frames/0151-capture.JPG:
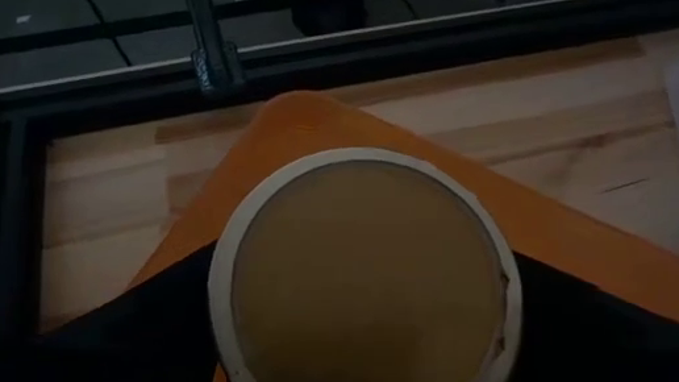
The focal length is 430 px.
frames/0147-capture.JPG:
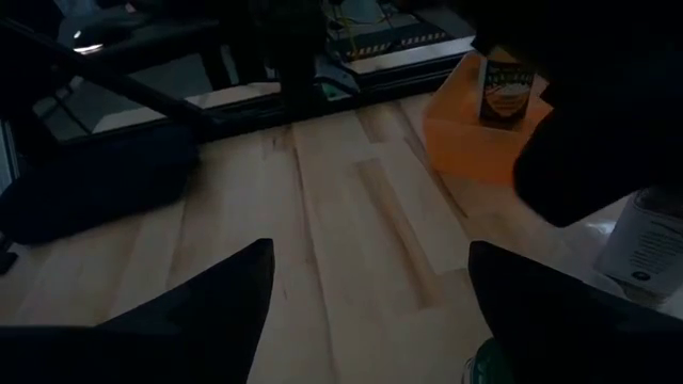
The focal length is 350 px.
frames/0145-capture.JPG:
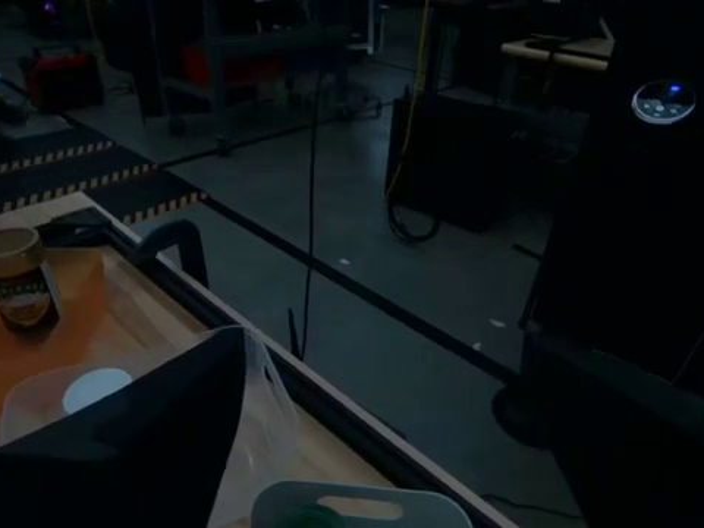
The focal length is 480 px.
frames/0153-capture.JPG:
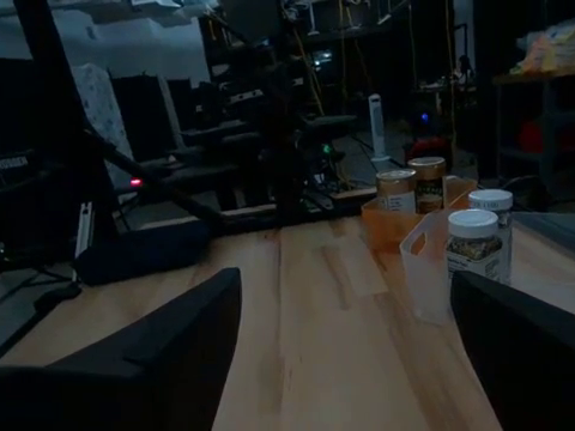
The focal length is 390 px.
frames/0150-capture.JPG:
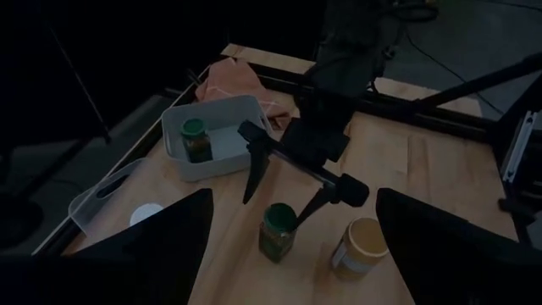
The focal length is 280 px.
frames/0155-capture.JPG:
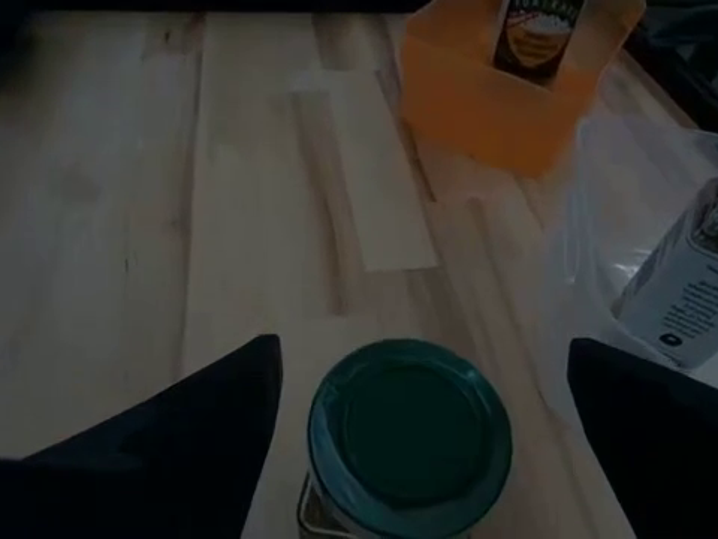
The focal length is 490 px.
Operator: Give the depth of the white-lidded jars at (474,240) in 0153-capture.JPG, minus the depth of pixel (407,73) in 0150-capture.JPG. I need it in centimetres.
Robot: -197.6 cm
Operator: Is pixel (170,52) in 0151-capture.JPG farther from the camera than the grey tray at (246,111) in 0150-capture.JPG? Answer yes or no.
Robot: yes
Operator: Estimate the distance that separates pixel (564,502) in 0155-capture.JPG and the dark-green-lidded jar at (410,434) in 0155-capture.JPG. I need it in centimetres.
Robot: 13.3 cm
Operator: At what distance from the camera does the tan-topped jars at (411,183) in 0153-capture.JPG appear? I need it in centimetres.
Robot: 54.6 cm
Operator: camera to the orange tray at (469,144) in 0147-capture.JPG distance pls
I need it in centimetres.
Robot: 34.0 cm
